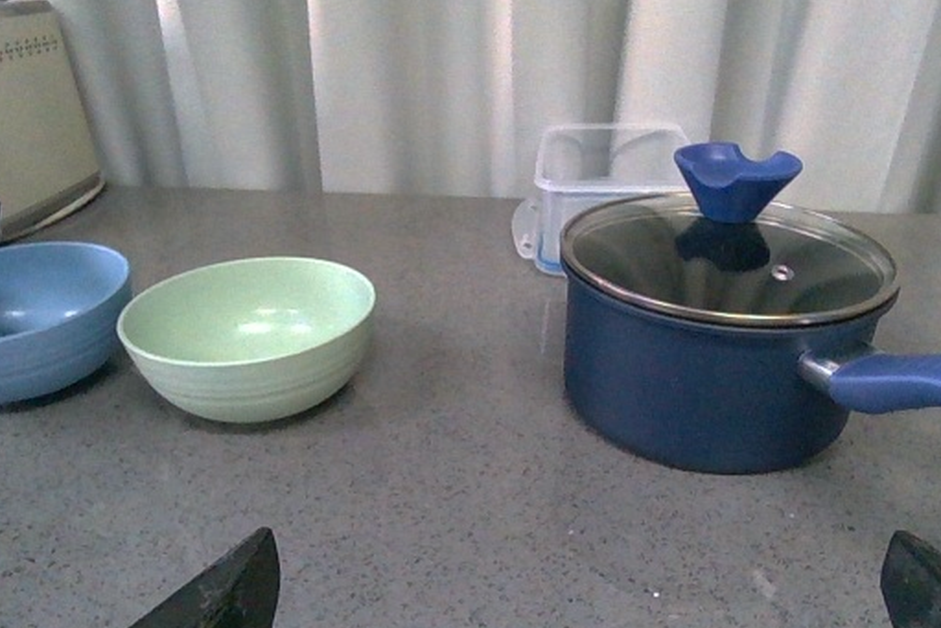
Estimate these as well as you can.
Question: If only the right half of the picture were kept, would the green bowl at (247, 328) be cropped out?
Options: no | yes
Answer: yes

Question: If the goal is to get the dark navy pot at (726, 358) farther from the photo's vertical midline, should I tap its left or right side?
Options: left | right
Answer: left

